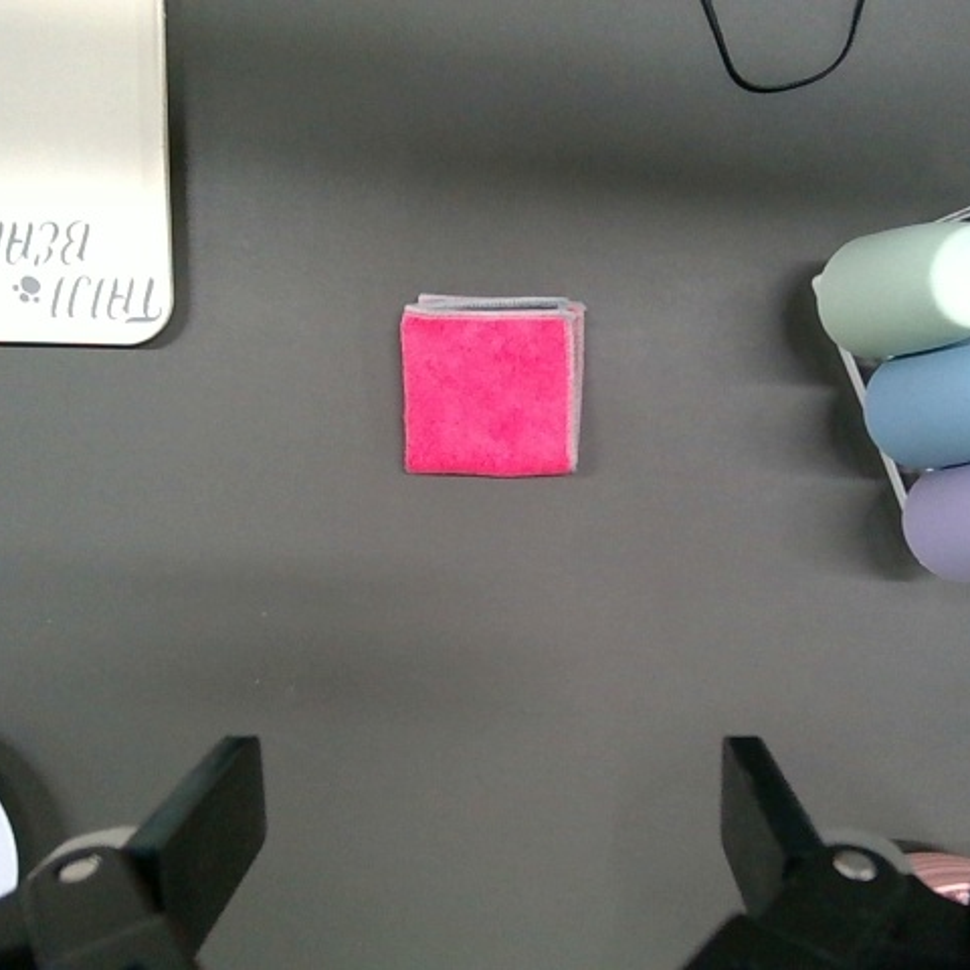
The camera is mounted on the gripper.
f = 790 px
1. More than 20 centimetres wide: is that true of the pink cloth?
no
